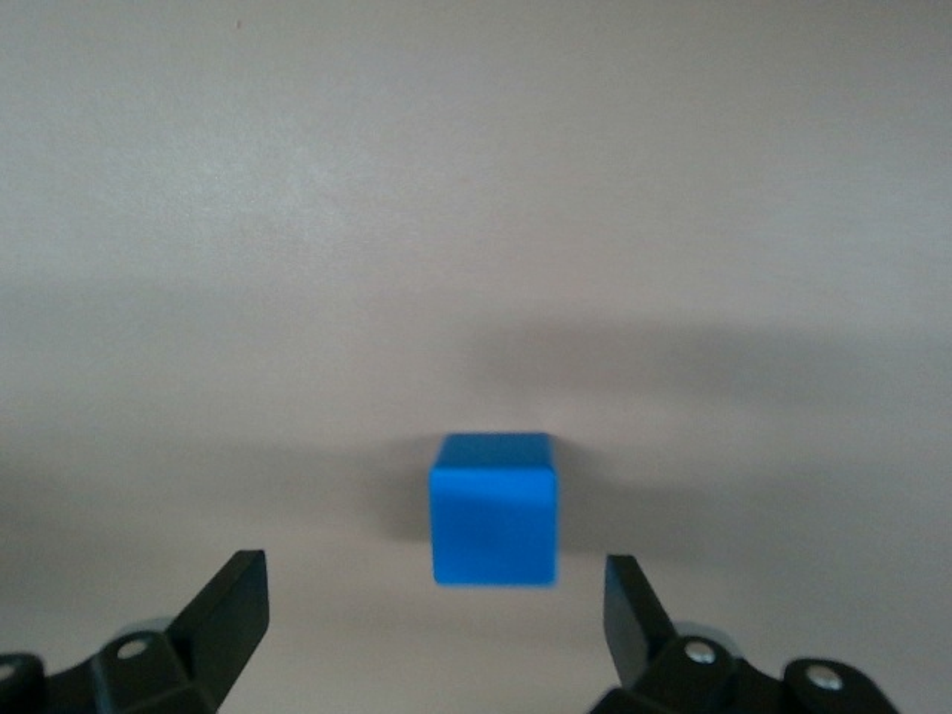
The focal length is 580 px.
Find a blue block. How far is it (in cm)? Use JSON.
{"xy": [496, 509], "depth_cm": 22.2}
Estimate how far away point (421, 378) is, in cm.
26.8
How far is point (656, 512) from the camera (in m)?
0.272
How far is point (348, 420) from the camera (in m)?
0.274
